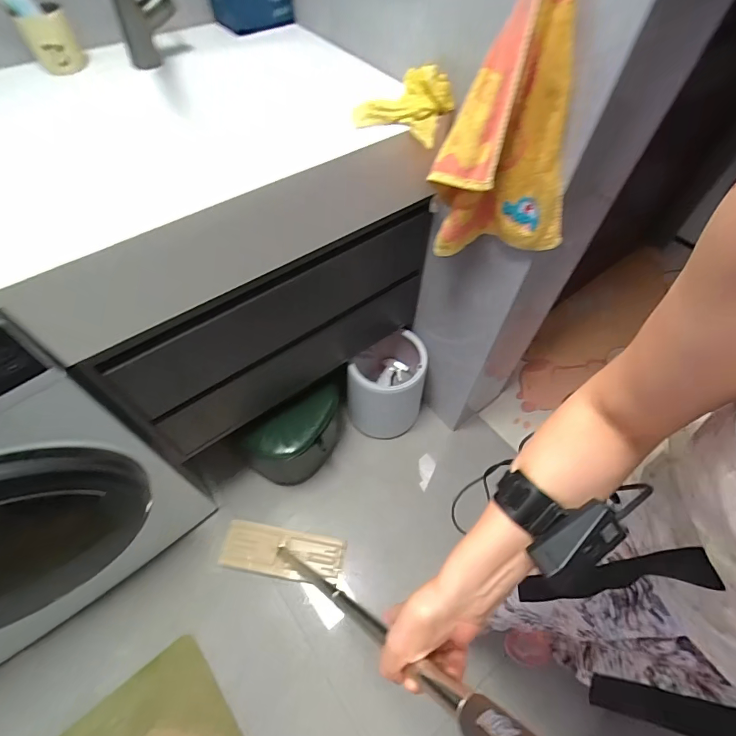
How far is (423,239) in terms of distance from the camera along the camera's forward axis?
0.86 metres

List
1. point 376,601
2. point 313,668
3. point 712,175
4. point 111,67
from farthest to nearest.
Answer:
point 712,175, point 376,601, point 313,668, point 111,67

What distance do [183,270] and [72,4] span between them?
1.955 feet

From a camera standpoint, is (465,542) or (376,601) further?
(376,601)

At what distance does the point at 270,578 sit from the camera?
1.04m

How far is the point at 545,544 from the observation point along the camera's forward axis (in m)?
0.30

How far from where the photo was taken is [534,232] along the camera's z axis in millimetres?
640

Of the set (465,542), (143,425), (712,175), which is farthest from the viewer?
(712,175)

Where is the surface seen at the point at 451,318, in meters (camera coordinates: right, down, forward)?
(0.218, -0.130, 1.038)

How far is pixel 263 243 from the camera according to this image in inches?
24.30

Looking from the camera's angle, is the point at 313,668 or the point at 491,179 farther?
the point at 313,668

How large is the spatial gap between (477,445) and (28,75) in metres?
1.71

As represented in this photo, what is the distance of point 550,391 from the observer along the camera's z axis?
4.511 ft

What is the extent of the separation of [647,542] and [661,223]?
5.567 ft

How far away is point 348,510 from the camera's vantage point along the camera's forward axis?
122.7 centimetres

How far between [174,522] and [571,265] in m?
1.18

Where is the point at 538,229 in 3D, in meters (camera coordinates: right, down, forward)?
(0.272, -0.221, 0.635)

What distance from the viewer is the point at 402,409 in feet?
4.19

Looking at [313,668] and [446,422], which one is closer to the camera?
[313,668]

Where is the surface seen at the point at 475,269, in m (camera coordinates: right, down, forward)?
(0.239, -0.218, 0.886)

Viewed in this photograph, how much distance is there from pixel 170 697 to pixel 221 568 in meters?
0.27

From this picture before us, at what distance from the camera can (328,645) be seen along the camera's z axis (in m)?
0.96

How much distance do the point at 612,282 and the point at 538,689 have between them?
145.3 centimetres
